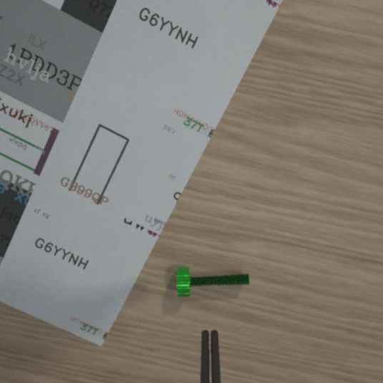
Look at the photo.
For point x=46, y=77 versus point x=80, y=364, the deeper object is point x=80, y=364.
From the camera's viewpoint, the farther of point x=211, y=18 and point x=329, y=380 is point x=329, y=380.
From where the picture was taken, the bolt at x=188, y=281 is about 23 centimeters away.
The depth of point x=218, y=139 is 23 centimeters.
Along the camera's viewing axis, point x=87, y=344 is 26 centimeters out.
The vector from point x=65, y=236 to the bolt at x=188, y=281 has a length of 9 centimeters.
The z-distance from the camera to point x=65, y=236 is 25 centimeters.
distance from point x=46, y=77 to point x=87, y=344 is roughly 19 centimeters
